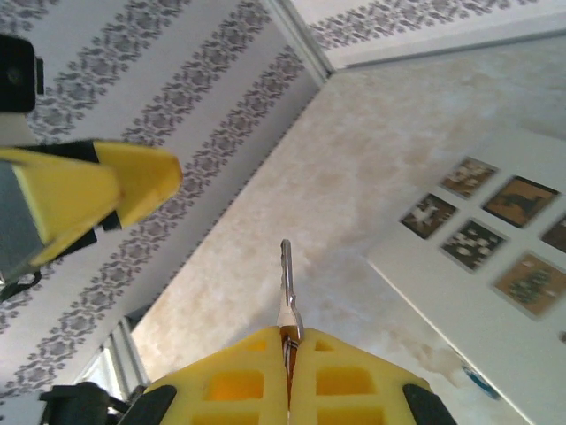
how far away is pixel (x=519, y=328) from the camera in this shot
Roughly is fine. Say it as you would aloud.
twenty-two centimetres
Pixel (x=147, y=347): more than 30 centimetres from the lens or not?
yep
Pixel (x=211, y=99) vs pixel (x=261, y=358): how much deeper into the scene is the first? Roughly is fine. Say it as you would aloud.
sixty-six centimetres
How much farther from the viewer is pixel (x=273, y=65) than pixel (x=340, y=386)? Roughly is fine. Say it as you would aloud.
seventy-three centimetres
